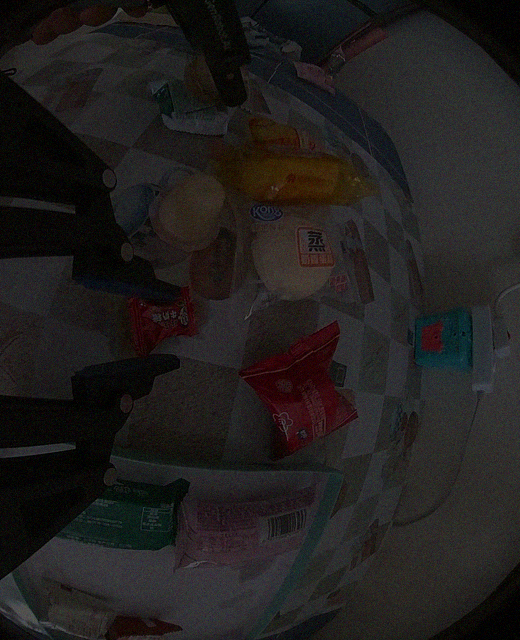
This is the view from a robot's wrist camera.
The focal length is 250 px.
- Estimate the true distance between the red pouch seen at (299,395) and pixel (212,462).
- 6.7 centimetres
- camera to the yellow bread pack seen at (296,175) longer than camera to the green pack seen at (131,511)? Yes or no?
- yes
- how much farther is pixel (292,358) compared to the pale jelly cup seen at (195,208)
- 2.1 centimetres
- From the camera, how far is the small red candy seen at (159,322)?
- 11.5 centimetres
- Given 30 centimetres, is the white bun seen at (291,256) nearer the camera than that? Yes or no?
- yes
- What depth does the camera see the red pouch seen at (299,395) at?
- 13.0 centimetres
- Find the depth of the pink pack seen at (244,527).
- 10.8 centimetres
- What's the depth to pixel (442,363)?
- 23.9 centimetres
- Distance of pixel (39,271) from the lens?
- 10.6 centimetres
